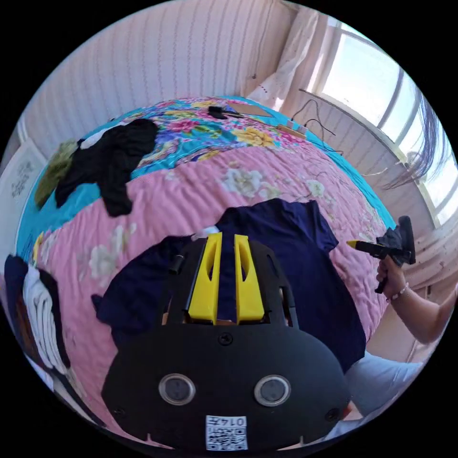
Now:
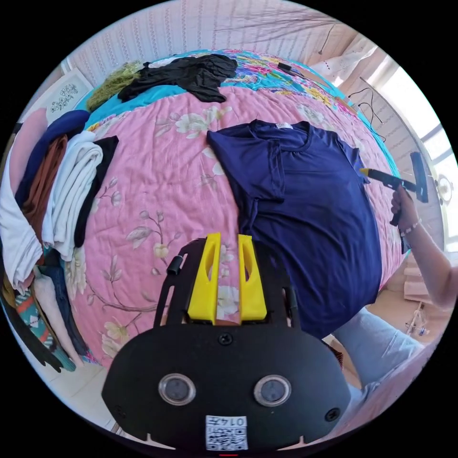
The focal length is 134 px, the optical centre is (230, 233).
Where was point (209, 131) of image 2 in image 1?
[115, 275]
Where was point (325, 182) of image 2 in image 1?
hidden
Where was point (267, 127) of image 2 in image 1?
[176, 248]
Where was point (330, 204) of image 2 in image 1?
hidden
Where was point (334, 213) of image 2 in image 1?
hidden
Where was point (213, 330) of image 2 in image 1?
on the gripper
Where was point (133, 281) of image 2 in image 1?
out of view
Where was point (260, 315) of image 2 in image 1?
on the gripper
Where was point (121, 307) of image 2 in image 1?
out of view
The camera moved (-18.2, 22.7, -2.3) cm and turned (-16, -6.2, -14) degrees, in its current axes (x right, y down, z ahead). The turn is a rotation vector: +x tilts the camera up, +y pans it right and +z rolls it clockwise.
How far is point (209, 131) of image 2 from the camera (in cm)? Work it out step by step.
In image 1: (115, 275)
Lens distortion: too large to triangulate
Estimated depth ≈ 28.0 cm
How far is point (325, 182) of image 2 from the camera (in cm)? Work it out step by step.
In image 1: hidden, so can't triangulate
Estimated depth ≈ 30.2 cm
